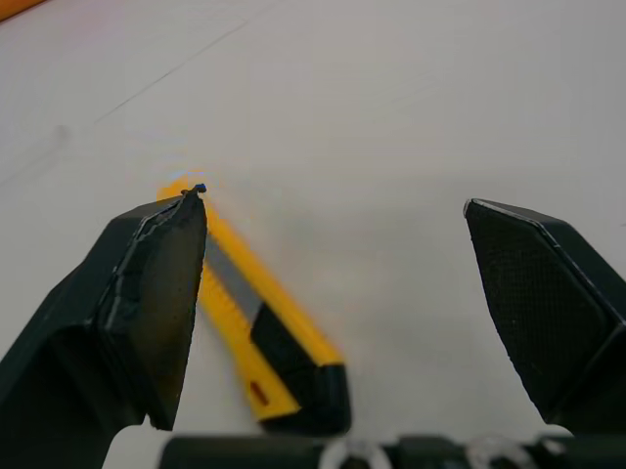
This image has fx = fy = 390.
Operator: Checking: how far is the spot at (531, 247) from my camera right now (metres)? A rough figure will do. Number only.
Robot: 0.07
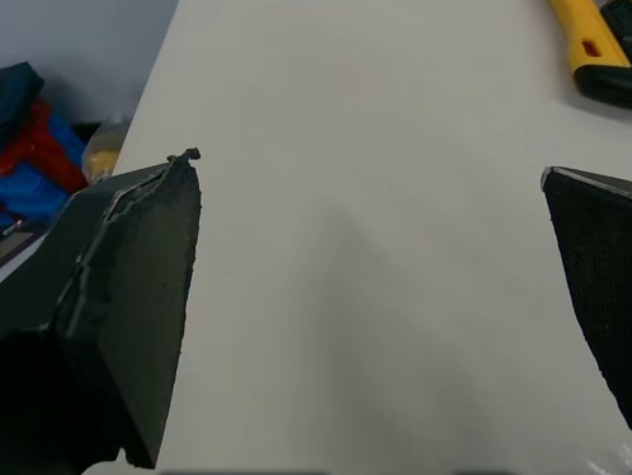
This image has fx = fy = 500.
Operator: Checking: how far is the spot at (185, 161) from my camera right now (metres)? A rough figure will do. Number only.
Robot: 0.09
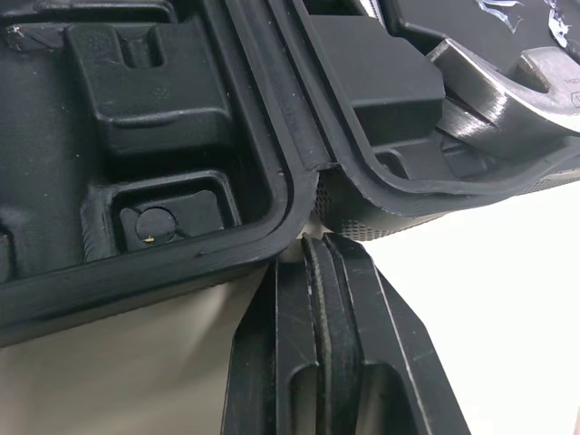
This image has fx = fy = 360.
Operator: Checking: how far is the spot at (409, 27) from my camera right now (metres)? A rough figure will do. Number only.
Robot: 0.12
